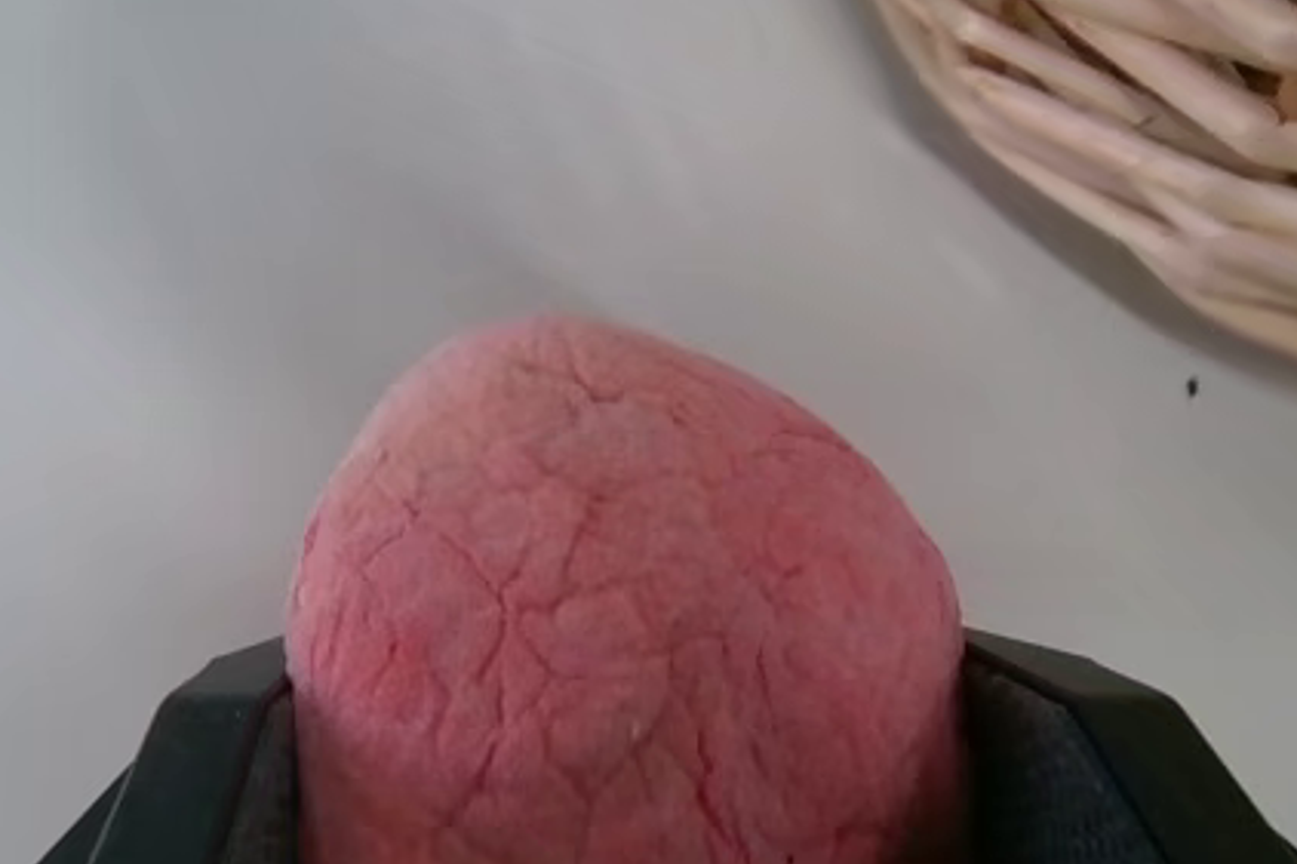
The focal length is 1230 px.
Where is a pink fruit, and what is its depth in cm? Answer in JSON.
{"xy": [625, 641], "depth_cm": 7.5}
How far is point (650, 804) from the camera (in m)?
0.073
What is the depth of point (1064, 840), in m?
0.072
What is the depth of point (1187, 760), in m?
0.070
